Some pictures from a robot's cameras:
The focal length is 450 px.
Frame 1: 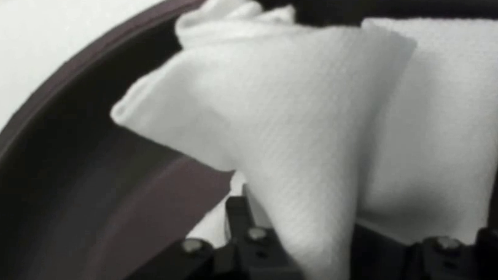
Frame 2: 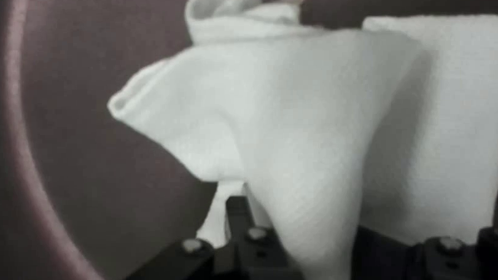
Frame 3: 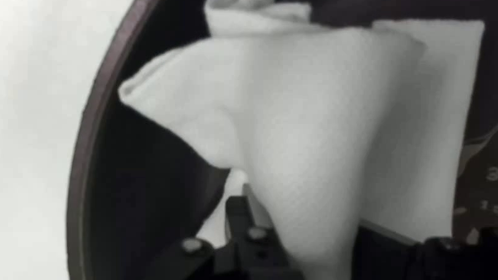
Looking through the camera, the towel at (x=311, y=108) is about 13 centimetres away.
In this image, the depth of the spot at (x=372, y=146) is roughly 14 centimetres.
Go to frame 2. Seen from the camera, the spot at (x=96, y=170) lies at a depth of 18 centimetres.
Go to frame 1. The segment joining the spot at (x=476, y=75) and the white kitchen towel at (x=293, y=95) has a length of 6 centimetres.
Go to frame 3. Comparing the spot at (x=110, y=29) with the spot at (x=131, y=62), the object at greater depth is the spot at (x=110, y=29).
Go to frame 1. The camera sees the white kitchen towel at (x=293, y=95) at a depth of 13 centimetres.
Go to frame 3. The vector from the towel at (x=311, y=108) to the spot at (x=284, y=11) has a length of 4 centimetres.
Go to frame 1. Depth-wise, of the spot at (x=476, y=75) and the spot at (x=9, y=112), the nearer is the spot at (x=476, y=75).
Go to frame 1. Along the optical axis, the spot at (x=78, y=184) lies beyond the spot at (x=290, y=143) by 5 centimetres.
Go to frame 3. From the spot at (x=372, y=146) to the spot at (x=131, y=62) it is 8 centimetres.
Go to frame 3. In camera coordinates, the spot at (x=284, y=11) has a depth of 15 centimetres.
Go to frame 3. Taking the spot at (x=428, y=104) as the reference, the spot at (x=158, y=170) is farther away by 3 centimetres.
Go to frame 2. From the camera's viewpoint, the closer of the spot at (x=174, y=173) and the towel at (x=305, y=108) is the towel at (x=305, y=108).
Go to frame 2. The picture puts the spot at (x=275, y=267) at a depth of 11 centimetres.
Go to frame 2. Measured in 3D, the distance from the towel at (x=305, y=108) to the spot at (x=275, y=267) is 5 centimetres.
